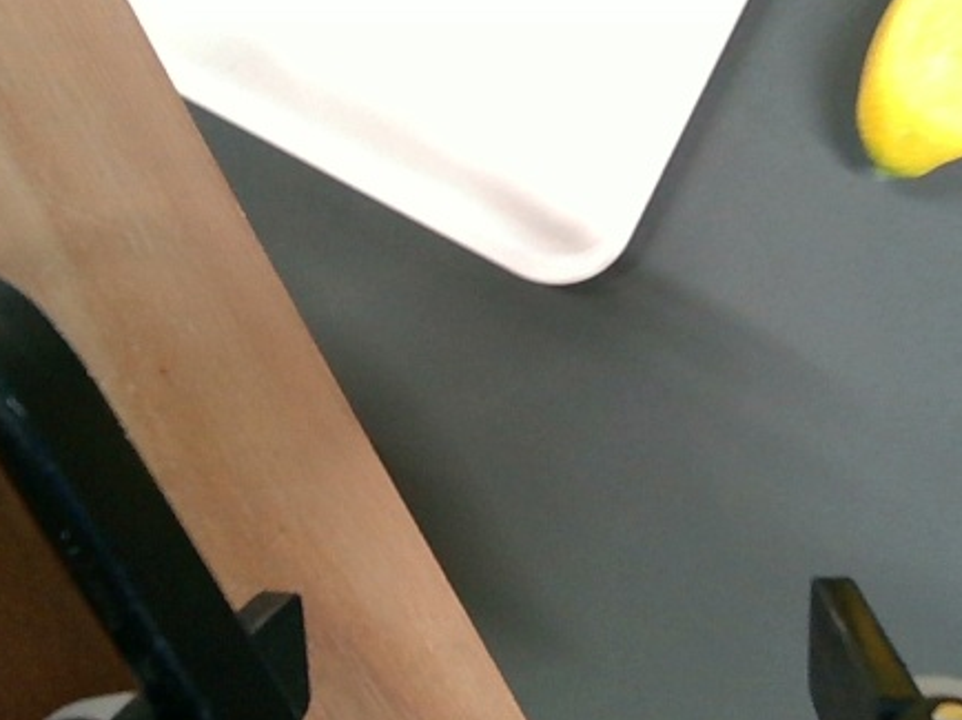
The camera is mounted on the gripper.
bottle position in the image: Can't see any bottle
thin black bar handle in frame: Yes
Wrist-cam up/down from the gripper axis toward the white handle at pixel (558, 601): Not in this picture
